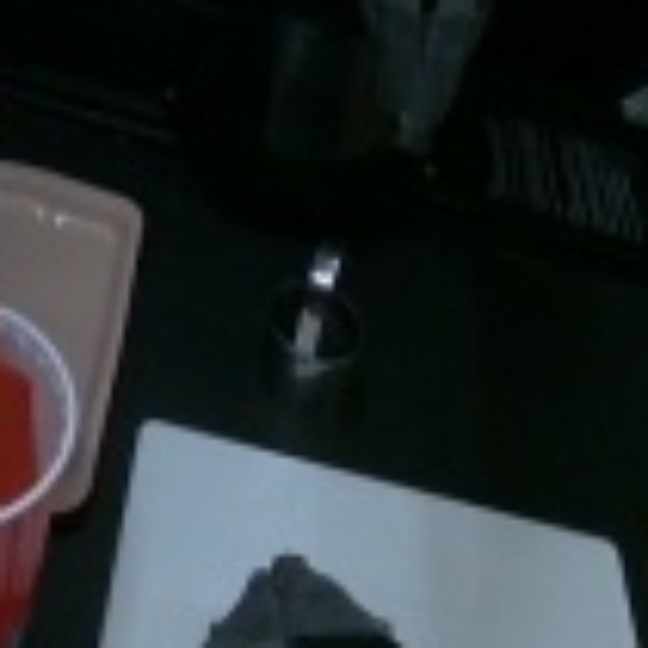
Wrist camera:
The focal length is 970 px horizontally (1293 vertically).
Q1. Say the depth of pixel <459, 188>.
A1. Estimated at 76.8 cm.

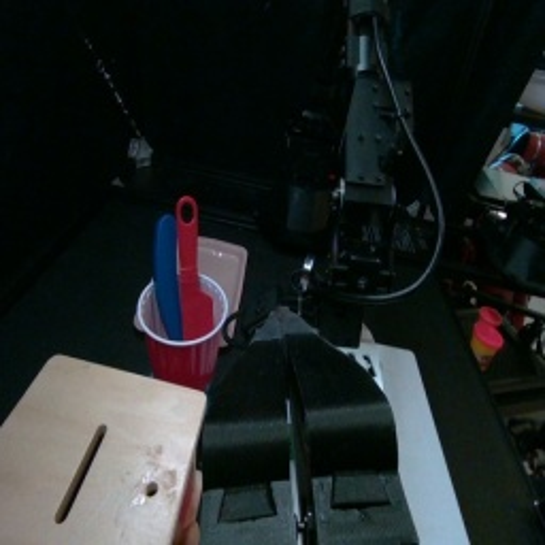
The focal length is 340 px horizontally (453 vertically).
Q2. Say the depth of pixel <45, 292>.
A2. Estimated at 54.7 cm.

